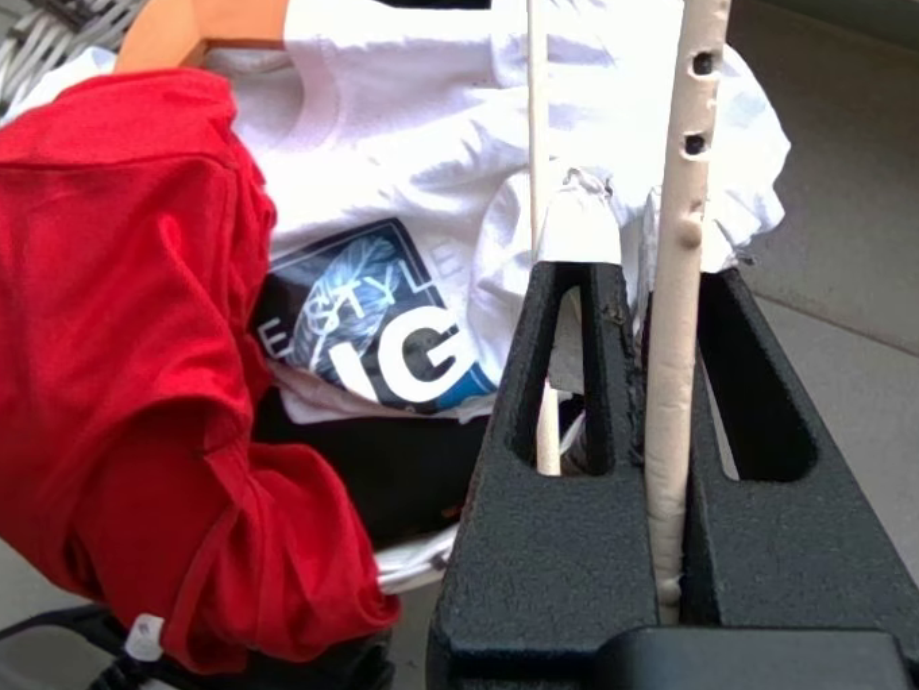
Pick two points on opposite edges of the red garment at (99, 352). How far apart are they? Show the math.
Physical span ≈ 25.3 cm
Endpoints: (26, 115), (198, 670)
Span in pixels = √((198 - 26)² + (670 - 115)²) = 581 px
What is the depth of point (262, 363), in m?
0.394
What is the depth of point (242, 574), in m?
0.356
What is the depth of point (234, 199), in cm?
35.5
